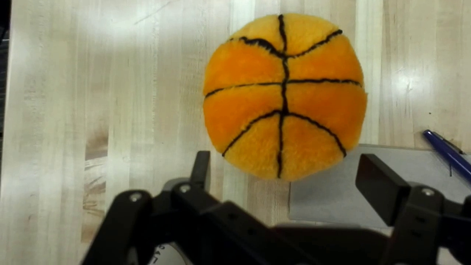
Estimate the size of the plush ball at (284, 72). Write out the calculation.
Physical size ≈ 12.4 cm
Edges: (284, 14), (284, 179)
Size in the image = 179 - 14 = 165 px
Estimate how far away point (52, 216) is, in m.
0.307
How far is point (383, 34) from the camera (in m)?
0.276
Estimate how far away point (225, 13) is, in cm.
29.3
